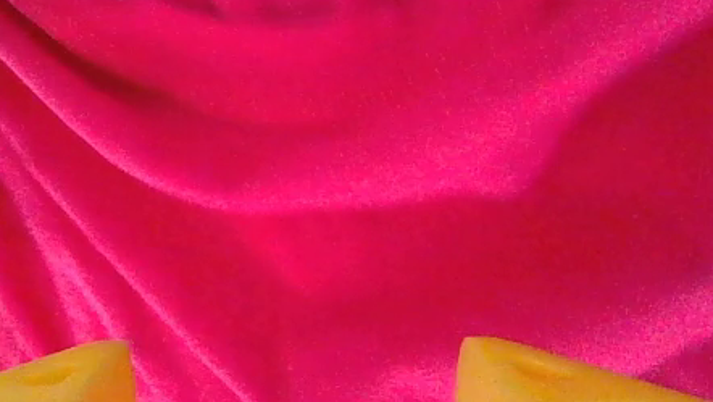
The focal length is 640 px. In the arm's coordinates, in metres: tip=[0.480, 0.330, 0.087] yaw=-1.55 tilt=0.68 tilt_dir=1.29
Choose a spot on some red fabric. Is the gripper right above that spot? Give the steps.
Red fabric: pixel (313, 65)
Going straight down, the gripper lands at: (473, 221)
Offset right in the picture ≈ -0.042 m
Offset up in the picture ≈ 0.033 m
Picture right, in the arm's axes = (cos(yaw), sin(yaw)) = (cos(-1.55), sin(-1.55)) = (0.021, -1.000)
Picture up, in the arm's axes = (-sin(yaw), cos(yaw)) = (1.000, 0.021)
Move = offset right · picture right + offset up · picture up = -0.042 · (0.021, -1.000) + 0.033 · (1.000, 0.021) = (0.032, 0.043) m
Target = tip + move = (0.480, 0.330) + (0.032, 0.043) = (0.512, 0.373) m
Length of the move = √(0.032² + 0.043²) = 0.054 m
Lined up (within 0.02 m)? 0.054 ≥ 0.02, so no
